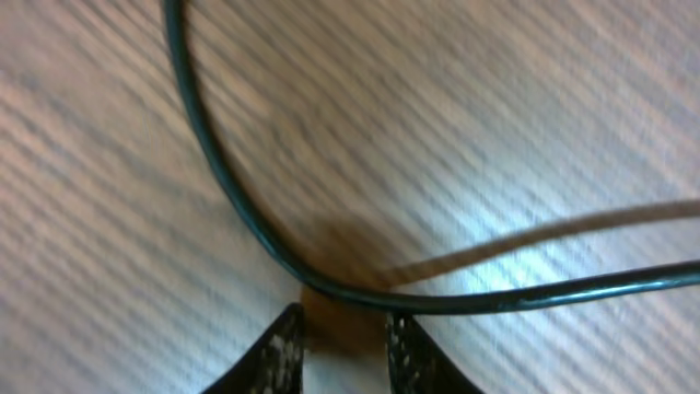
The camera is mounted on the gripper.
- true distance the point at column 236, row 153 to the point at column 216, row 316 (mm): 47
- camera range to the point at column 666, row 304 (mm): 100
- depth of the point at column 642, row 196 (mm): 98
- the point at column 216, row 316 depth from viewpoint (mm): 103
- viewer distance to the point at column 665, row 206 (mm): 98
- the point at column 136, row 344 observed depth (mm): 104
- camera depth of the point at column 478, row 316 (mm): 101
